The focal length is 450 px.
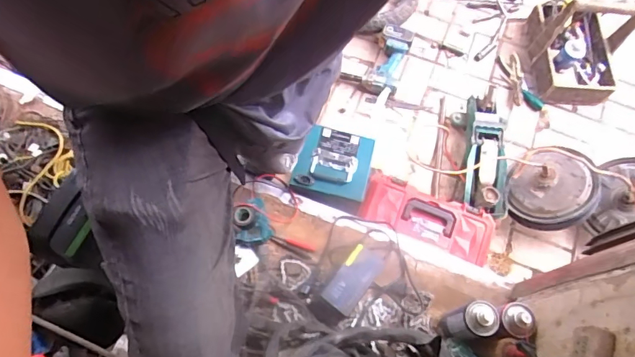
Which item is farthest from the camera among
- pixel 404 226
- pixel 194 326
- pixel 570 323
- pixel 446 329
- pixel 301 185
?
pixel 404 226

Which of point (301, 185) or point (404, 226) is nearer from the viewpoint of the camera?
point (301, 185)

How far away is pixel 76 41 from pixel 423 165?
3.989 feet

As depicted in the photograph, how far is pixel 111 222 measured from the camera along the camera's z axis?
42.2 centimetres

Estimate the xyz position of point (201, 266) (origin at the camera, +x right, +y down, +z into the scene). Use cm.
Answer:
(-11.8, 9.0, 44.8)

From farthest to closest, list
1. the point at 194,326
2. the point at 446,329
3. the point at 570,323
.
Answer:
the point at 446,329 → the point at 570,323 → the point at 194,326

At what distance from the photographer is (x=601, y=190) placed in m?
1.282

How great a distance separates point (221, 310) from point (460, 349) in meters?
0.584

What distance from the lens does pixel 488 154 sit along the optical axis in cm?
131.6

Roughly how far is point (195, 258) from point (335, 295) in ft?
1.615

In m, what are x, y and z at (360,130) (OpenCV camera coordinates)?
(0.143, -0.158, 1.495)

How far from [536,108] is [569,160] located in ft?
0.855

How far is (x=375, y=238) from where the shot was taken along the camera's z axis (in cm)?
101.5

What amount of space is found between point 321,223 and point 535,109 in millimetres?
914

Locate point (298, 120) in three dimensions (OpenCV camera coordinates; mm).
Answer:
(-25, -77, 605)

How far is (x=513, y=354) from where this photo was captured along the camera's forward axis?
78.6 centimetres

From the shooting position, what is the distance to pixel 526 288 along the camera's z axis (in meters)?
0.930

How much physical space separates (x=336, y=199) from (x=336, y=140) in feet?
0.496

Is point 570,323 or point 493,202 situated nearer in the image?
point 570,323

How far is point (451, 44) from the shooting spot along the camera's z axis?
1609 mm

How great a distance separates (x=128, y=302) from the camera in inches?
16.79

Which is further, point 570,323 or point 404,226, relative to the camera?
point 404,226

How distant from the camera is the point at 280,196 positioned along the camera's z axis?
1.036 metres
